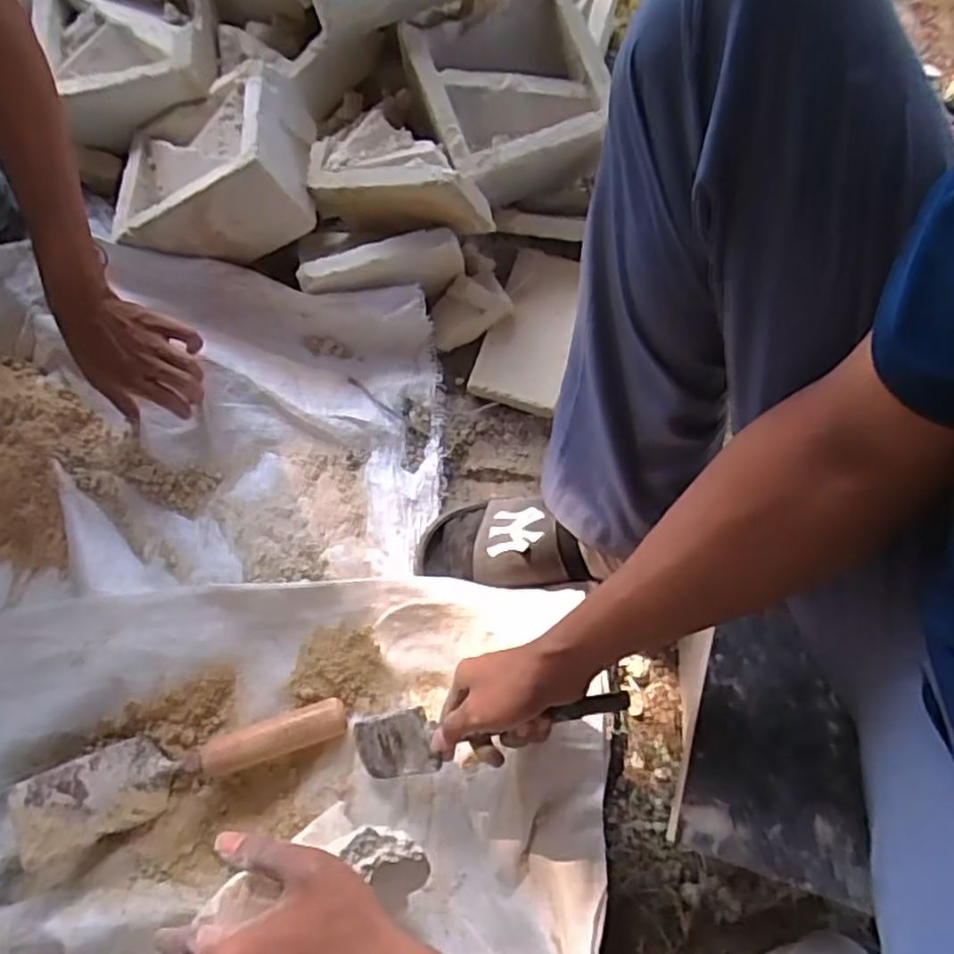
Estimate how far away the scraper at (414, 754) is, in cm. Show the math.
Edge pixels: (357, 752), (630, 701)
Real size ~ 22.4 cm
Size in the image = sqrt((630 - 357)**2 + (752 - 701)**2) = 278 px
Focal length ~ 700 px
Depth = focal length * real size / size in the image = 700 * 22.4 / 278 = 56.4 cm
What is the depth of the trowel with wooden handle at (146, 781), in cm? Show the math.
Edge pixels: (17, 839), (338, 698)
Real size ~ 30.2 cm
Size in the image = sqrt((338 - 17)**2 + (839 - 698)**2) = 351 px
Depth = focal length * real size / size in the image = 700 * 30.2 / 351 = 60.2 cm
